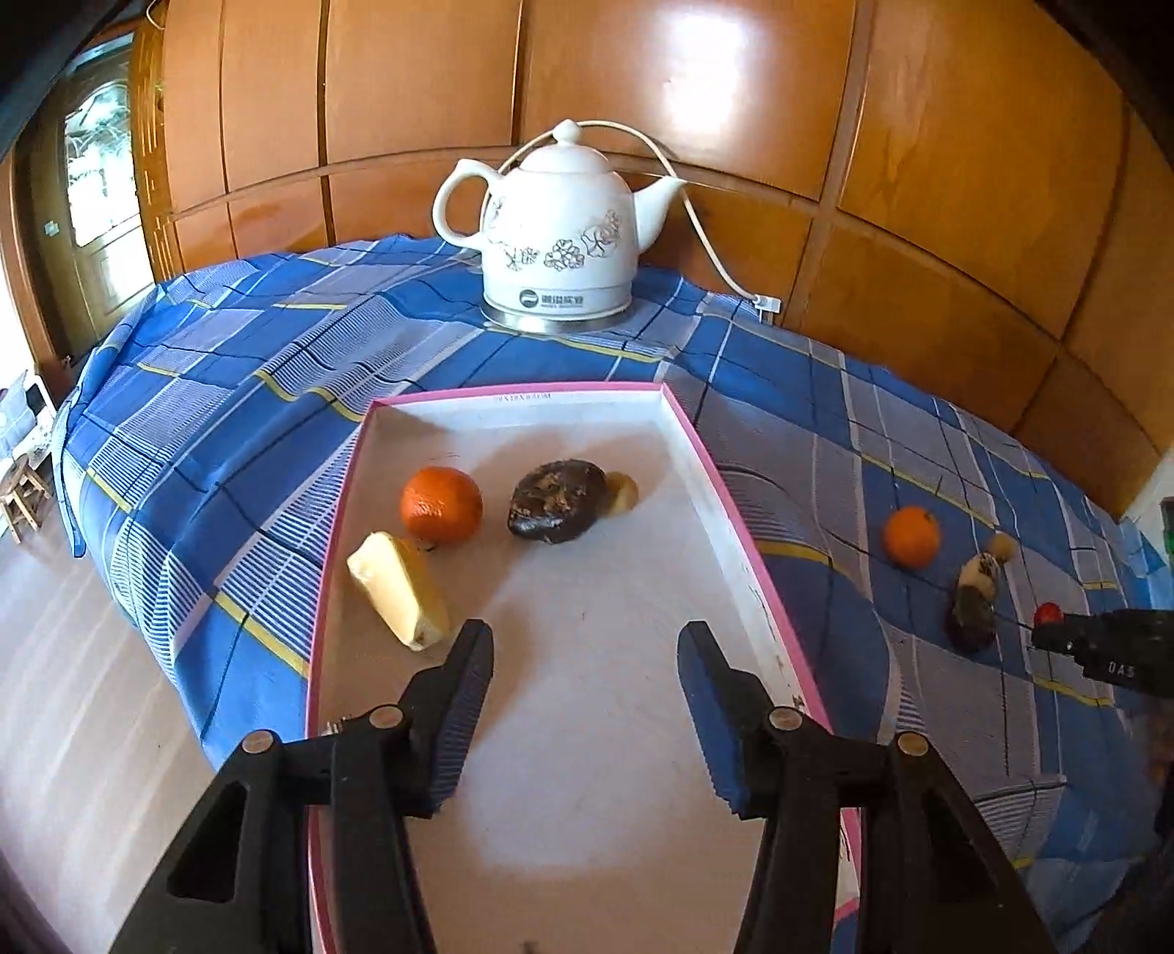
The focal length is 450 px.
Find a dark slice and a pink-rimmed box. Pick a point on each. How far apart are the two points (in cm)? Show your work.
Dark slice: pixel (560, 498), depth ≈ 20.5 cm
Pink-rimmed box: pixel (585, 829), depth ≈ 13.6 cm
Offset across the image ≈ 12.3 cm
Depth offset = 20.5 − 13.6 = 6.9 cm
Straight-line distance = √(offset across the image² + depth offset²) = √(12.3² + 6.9²) = 14.1 cm
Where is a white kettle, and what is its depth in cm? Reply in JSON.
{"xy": [560, 240], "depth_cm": 32.1}
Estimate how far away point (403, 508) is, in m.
0.195
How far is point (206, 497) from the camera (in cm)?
19.6
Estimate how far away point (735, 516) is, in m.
0.209
